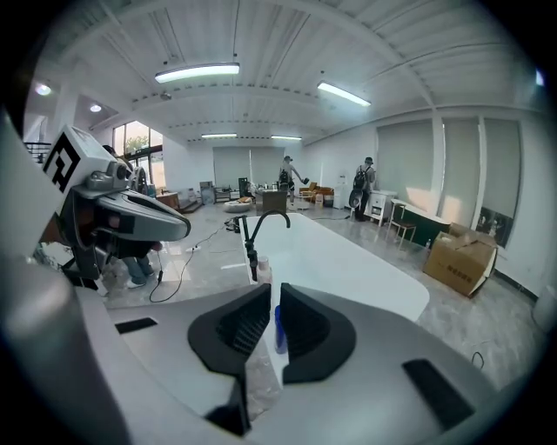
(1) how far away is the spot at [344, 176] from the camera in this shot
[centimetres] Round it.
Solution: Estimated at 411 cm.
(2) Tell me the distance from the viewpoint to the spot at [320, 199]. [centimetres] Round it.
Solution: Roughly 453 cm from the viewpoint.
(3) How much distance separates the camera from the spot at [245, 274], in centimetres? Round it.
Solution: 143 cm from the camera.
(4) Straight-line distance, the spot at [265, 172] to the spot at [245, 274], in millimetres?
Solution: I'd say 5183 mm.
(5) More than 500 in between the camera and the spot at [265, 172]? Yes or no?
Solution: No
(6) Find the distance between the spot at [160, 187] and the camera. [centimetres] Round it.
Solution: It's 503 cm away.
